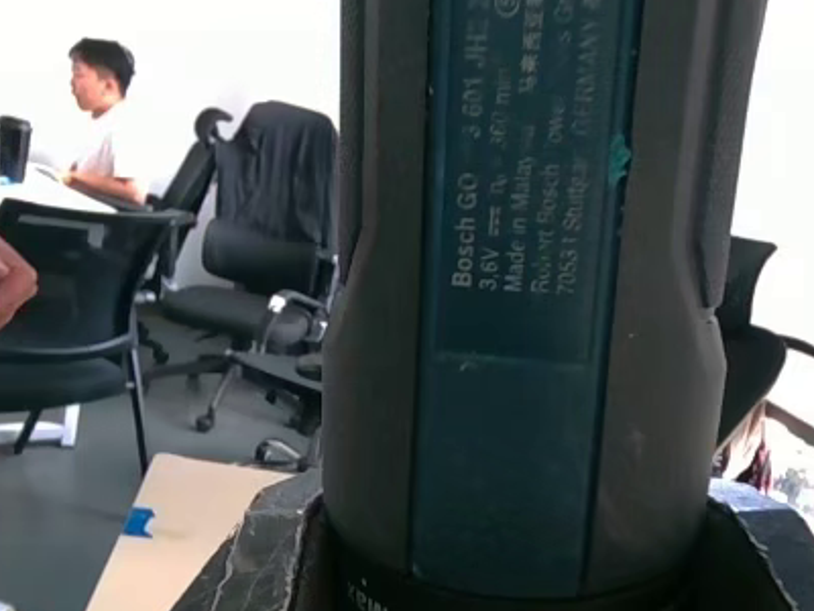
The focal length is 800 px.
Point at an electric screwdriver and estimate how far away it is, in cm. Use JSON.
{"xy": [524, 363], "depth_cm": 6.4}
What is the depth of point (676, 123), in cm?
6.1
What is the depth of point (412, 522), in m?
0.07
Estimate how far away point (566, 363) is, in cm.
6.4
